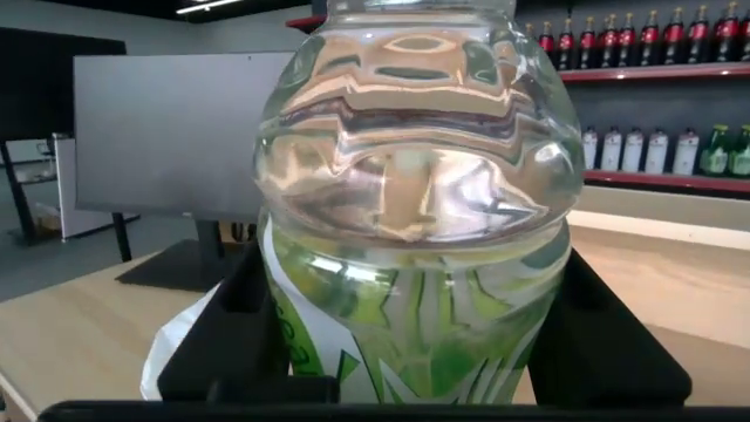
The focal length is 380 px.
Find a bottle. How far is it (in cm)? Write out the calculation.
Location: (688, 141)
Edge pixels: (681, 174), (691, 129)
Apparent size = sqrt((691 - 681)**2 + (174 - 129)**2) = 46 px
Actual size ~ 19.3 cm
Distance from the camera = focal length * actual size / apparent size = 380 * 19.3 / 46 = 159.4 cm
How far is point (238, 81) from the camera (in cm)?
64.5
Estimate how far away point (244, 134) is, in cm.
65.0
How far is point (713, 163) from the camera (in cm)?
160.0
